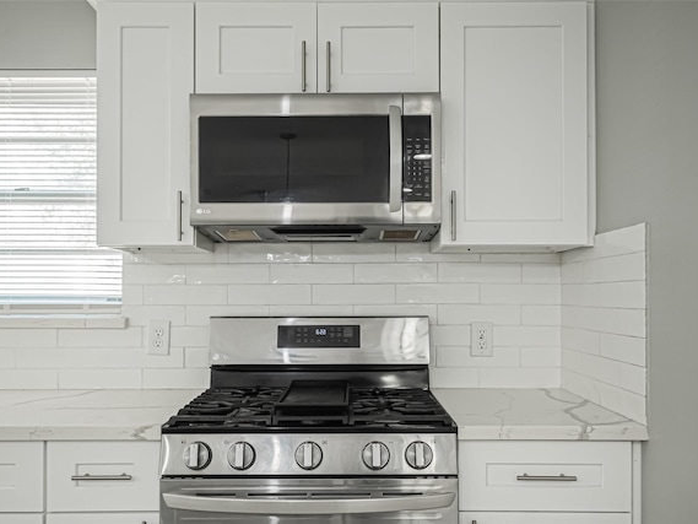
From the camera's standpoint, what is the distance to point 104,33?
2.21 meters

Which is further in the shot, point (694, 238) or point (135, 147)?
point (135, 147)

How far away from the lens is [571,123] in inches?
86.2

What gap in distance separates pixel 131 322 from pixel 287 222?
2.76ft

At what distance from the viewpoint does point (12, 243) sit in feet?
8.56

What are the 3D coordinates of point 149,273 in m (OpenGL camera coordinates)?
(-0.75, -0.04, -2.56)

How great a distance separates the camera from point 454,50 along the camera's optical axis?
2.21 meters

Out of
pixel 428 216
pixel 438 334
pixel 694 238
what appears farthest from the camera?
pixel 438 334

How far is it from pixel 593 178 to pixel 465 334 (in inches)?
28.7

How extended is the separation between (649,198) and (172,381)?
1.75 meters

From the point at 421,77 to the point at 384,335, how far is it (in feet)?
2.94

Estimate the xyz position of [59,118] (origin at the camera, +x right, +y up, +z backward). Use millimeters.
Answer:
(-1113, 552, -2622)

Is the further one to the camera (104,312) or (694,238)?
(104,312)

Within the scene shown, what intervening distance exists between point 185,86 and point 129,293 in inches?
32.6

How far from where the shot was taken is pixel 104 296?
8.57ft

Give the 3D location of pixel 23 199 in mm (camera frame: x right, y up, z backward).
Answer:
(-1244, 239, -2610)

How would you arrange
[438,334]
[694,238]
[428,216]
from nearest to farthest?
1. [694,238]
2. [428,216]
3. [438,334]

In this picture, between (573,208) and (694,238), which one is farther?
(573,208)

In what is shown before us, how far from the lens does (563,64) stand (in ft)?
7.20

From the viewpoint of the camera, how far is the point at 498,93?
220cm

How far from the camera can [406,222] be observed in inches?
83.8

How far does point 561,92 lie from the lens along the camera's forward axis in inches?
86.4

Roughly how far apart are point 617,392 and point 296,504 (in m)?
1.01
